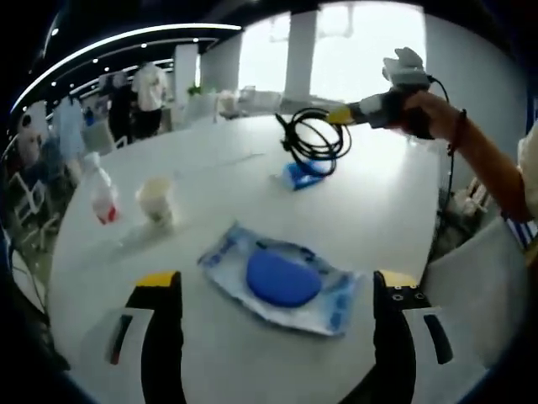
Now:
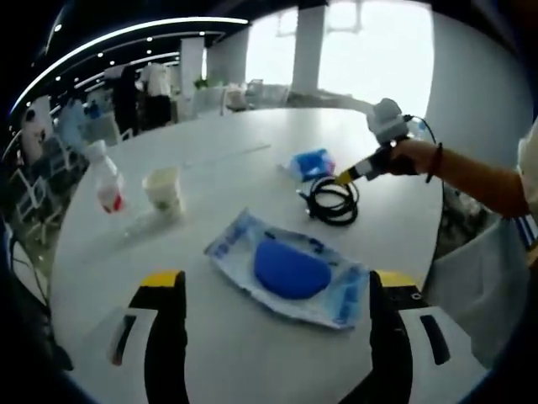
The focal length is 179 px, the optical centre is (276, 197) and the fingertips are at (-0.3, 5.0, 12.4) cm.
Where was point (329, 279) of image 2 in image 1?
[319, 287]
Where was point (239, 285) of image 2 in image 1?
[231, 294]
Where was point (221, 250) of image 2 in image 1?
[213, 261]
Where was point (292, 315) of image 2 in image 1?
[284, 323]
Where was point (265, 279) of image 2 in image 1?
[256, 288]
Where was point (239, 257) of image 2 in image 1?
[231, 267]
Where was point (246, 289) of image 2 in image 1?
[238, 298]
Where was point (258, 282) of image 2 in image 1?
[250, 291]
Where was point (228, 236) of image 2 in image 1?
[220, 247]
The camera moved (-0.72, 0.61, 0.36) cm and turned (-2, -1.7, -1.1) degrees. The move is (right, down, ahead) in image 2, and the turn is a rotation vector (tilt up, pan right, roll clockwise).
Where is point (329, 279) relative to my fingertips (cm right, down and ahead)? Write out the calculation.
Match in image 1: (319, 287)
Lens distortion: too large to triangulate
Depth by eye ≈ 20.8 cm
Right of the camera ≈ 6.9 cm
Down from the camera ≈ 10.5 cm
Offset = (right, down, depth) − fingertips = (6.9, 10.5, 20.8) − (-0.3, 5.0, 12.4) = (7.2, 5.5, 8.4) cm
If I closed now, would that point be between the fingertips? no
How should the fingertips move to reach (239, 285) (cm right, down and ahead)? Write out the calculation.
Match in image 1: (231, 294)
Lens distortion: too large to triangulate
Depth by eye ≈ 19.4 cm
Right of the camera ≈ -4.4 cm
Down from the camera ≈ 10.6 cm
Offset = (right, down, depth) − fingertips = (-4.4, 10.6, 19.4) − (-0.3, 5.0, 12.4) = (-4.1, 5.6, 7.0) cm
If I closed now, would that point be between the fingertips? no
